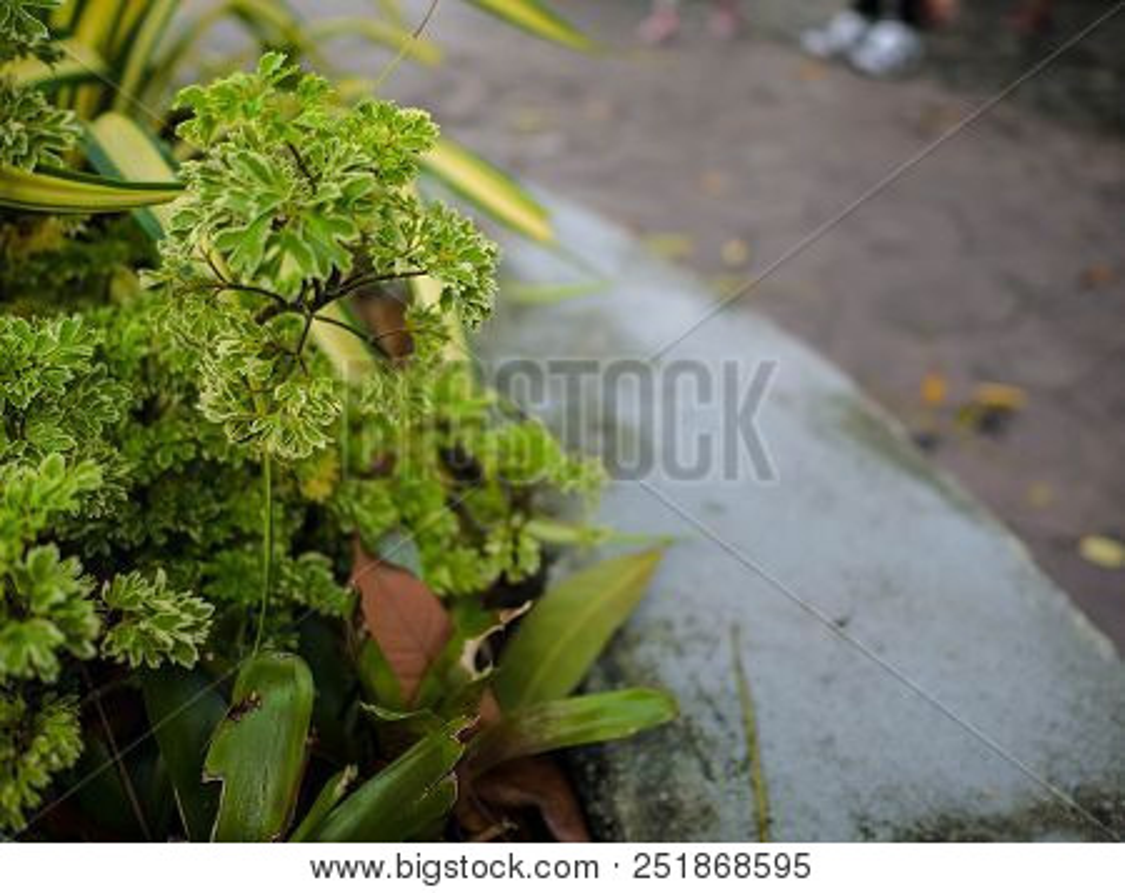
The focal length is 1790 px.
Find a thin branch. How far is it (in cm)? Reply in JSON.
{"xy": [371, 281], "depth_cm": 75.6}
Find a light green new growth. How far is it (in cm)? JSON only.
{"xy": [301, 248], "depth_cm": 68.1}
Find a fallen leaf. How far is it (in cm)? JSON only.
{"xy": [401, 619], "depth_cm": 87.5}
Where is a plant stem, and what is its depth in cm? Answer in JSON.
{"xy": [751, 739], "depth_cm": 89.9}
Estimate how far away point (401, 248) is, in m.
0.746
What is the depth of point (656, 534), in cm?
103.0
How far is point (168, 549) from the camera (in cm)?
86.4
